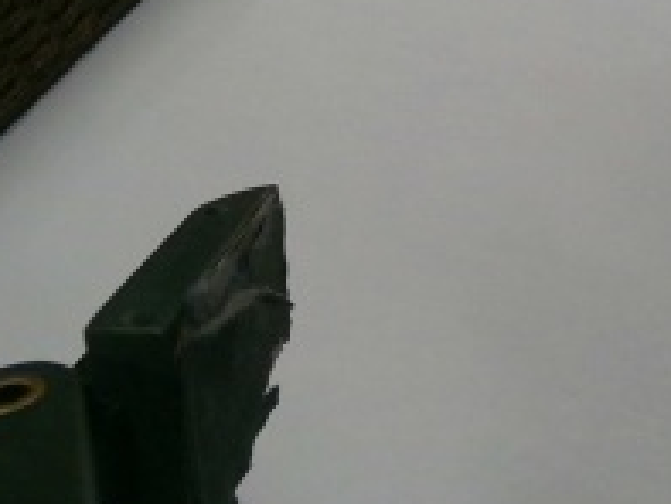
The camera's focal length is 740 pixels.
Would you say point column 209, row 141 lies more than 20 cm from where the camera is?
Yep
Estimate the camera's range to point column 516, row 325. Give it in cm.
21.8
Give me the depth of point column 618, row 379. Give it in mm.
196
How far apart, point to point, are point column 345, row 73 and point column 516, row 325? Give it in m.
0.143
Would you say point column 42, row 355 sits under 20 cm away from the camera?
Nope
